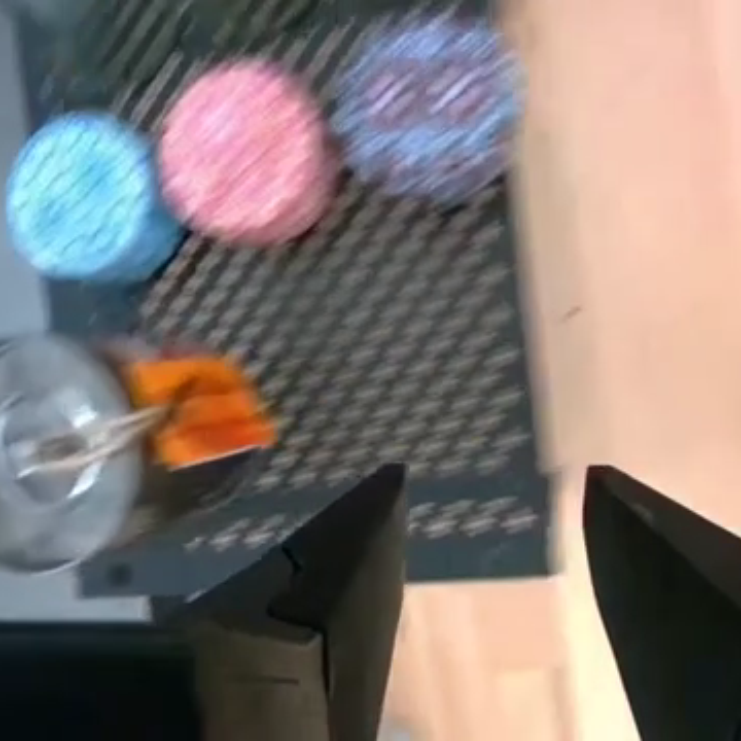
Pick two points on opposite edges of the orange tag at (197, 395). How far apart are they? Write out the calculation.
Real span ≈ 3.6 cm
Endpoints: (188, 358), (214, 458)
Apparent span = √((214 - 188)² + (458 - 358)²) = 103 px
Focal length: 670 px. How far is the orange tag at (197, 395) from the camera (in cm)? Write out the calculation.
Distance = focal length × real span / apparent span = 670 × 3.6 / 103 = 23.4 cm
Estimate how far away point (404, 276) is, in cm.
26.5
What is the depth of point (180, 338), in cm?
28.3
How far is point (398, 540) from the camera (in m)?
0.092
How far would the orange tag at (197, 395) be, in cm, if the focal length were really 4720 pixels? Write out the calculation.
Distance = focal length × real span / apparent span = 4720 × 3.6 / 103 = 165.0 cm
